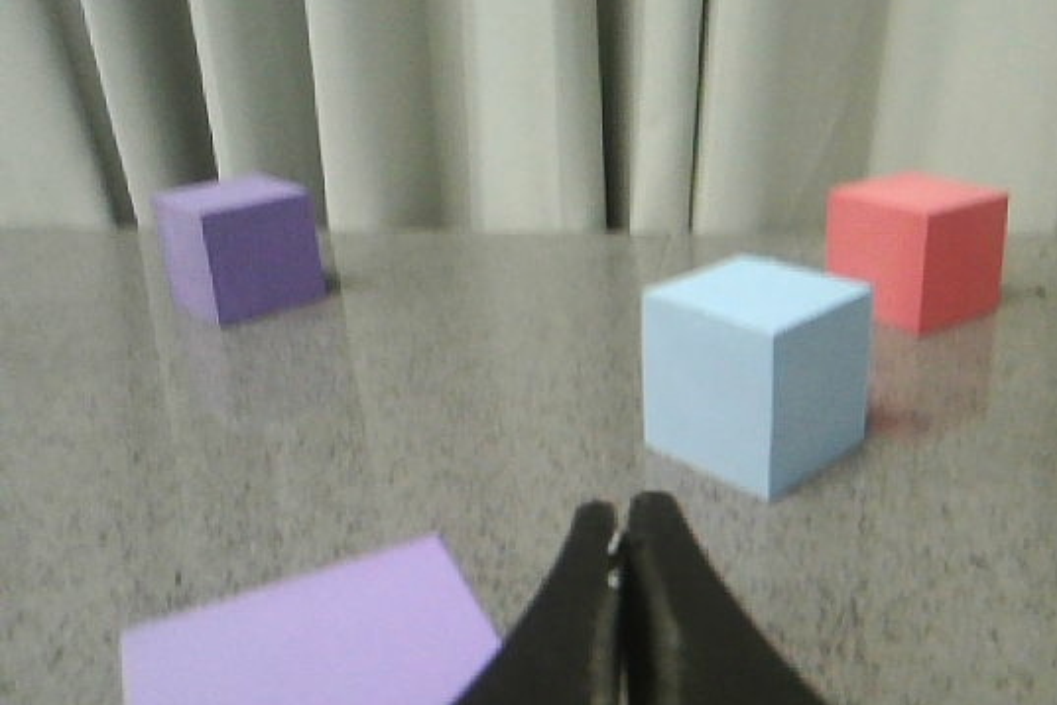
Query: Can you estimate how wide the purple cube at pixel (243, 247) actually is in centimetres? Roughly is fine. Don't use digits.
Result: eight centimetres
Query: Would you mind estimating how wide the red cube at pixel (916, 247) is in centimetres? Roughly is fine. Don't use digits.
Result: nine centimetres
Query: How do the lilac cube at pixel (298, 672) and the red cube at pixel (916, 247) compare, which is closer to the camera?
Result: the lilac cube
Query: distance the lilac cube at pixel (298, 672) and the red cube at pixel (916, 247)
Report lengths in centimetres. Roughly is fine. Don't use digits.
Result: thirty-six centimetres
